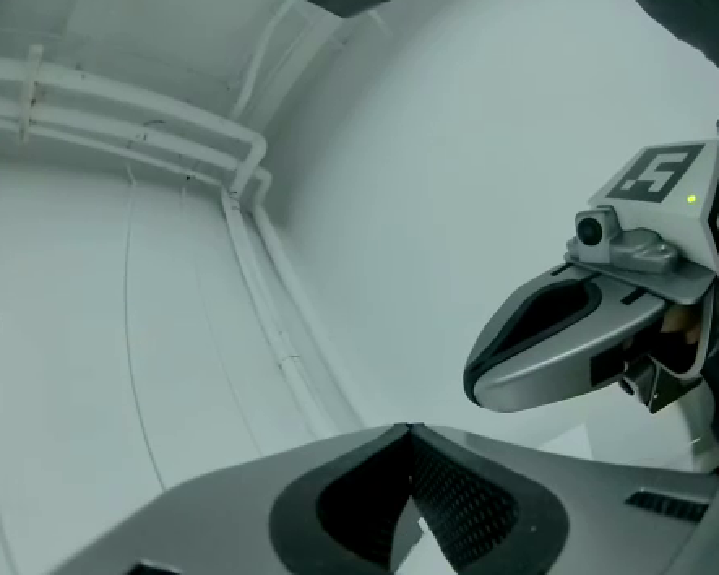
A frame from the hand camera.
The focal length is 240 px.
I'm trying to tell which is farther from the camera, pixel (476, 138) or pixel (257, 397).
Pixel (476, 138)
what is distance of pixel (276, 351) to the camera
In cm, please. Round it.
101 cm
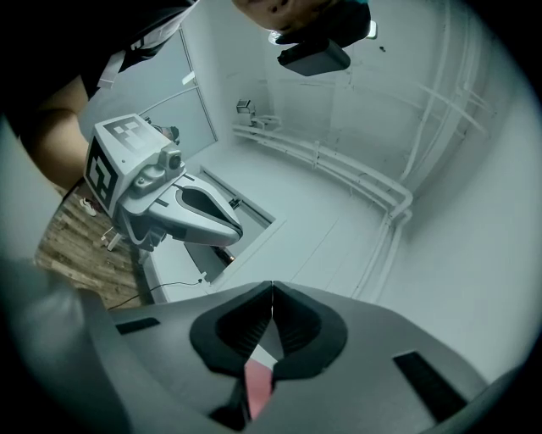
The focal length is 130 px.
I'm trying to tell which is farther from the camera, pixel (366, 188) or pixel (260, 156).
Pixel (260, 156)
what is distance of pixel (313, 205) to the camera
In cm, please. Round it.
166 cm
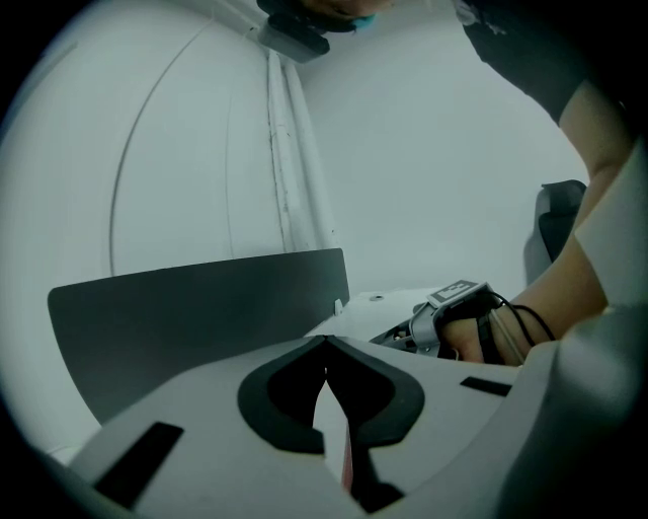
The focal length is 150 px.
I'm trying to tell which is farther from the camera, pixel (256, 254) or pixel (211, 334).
Pixel (256, 254)
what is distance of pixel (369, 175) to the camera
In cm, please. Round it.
83 cm
